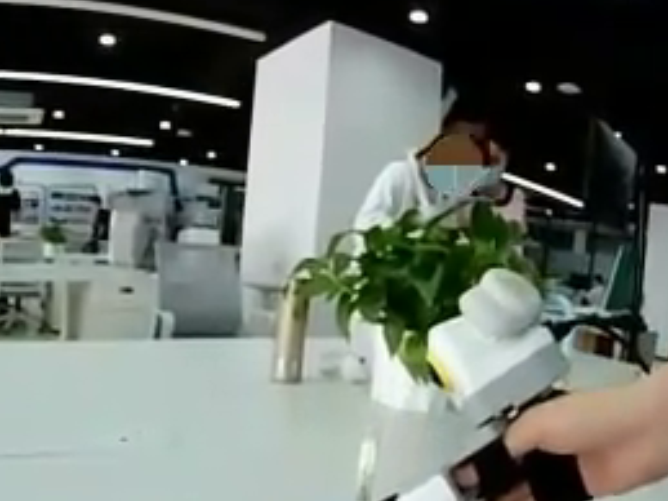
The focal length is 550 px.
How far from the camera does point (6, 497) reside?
380 millimetres

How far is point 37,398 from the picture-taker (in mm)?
651

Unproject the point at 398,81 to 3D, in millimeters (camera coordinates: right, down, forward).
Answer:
(433, -1076, 3346)

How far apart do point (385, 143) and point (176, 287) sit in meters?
1.557

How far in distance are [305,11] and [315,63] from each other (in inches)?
17.07

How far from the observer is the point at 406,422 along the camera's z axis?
0.771 meters

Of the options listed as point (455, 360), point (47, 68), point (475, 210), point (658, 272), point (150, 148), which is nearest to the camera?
point (455, 360)

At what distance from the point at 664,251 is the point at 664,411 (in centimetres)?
655.2

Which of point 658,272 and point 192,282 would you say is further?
point 658,272

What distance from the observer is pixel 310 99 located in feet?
10.583

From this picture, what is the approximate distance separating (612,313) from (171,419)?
176.5 cm

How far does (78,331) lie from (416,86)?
8.341 feet

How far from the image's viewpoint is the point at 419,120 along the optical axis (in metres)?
3.426

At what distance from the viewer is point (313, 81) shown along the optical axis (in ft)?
10.591

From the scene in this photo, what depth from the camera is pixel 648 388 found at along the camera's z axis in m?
0.246

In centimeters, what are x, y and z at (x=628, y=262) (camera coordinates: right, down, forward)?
(114.9, 0.1, 190.3)

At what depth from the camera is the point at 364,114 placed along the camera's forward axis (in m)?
3.238

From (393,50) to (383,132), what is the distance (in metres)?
0.567

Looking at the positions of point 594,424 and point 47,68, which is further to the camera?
point 47,68

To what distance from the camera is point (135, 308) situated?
2601mm

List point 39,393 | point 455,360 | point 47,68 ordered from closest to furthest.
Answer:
point 455,360
point 39,393
point 47,68

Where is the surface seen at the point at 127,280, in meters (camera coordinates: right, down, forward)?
(-1.042, 0.137, 2.622)

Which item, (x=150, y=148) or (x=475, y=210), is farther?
(x=150, y=148)
